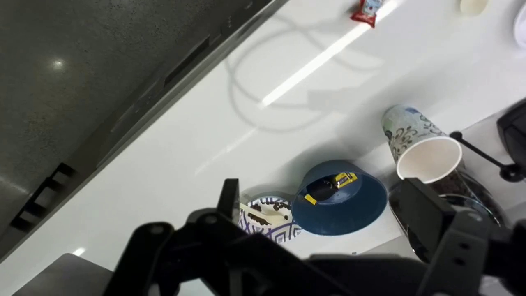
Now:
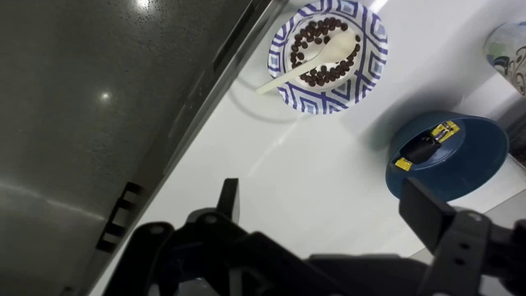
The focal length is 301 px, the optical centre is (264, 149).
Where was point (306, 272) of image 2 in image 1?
on the gripper
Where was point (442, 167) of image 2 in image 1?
[339, 207]
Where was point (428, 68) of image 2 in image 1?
[338, 125]
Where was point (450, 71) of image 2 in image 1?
[354, 132]
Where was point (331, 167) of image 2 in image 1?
[251, 190]
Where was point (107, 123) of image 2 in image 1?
[53, 98]
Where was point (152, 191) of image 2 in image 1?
[80, 181]
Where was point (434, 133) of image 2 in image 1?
[337, 178]
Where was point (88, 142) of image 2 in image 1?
[26, 112]
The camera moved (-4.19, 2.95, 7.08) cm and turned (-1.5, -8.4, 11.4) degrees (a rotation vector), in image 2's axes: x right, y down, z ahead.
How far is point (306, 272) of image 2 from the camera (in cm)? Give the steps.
Match in image 1: it moves with the camera, so can't triangulate
Depth ≈ 7.9 cm
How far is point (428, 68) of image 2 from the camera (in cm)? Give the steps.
Match in image 1: (338, 125)
Lens distortion: small
Corrected for the turn = (338, 125) rotated by (1.5, 8.4, -11.4) degrees = (379, 96)
Disparity in x = 379 - 428 = -49 px
Pixels from centre = 379 - 264 = 115 px
Depth = (focal length * move right - pixels from centre * move ahead) / disparity = (301 * (-4.19) - 115 * 7.08) / (-49) = (-1261.19 - 814.2) / (-49) = -2075.39 / (-49) = 42.4 cm
